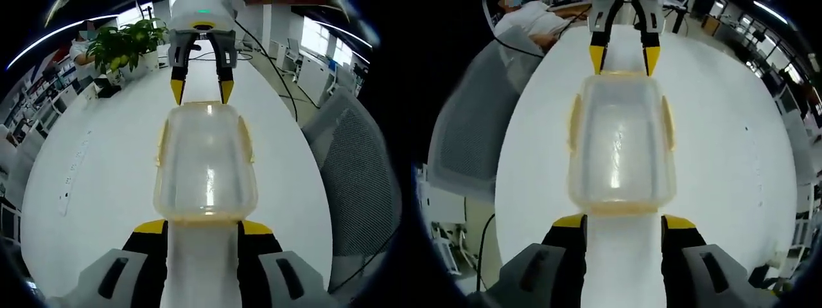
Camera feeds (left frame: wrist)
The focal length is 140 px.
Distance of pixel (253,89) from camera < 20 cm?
No.
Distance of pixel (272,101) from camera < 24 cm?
No.
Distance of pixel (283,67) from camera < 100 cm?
No.
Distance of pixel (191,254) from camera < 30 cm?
Yes.
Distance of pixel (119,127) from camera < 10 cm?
No.
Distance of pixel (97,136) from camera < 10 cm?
No.
